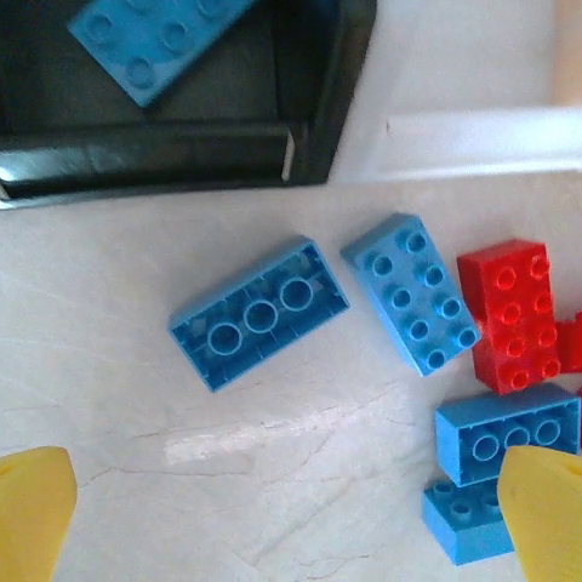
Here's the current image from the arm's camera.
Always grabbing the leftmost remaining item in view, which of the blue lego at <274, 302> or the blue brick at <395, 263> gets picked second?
The blue brick
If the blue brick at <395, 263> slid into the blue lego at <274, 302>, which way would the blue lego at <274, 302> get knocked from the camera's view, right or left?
Left
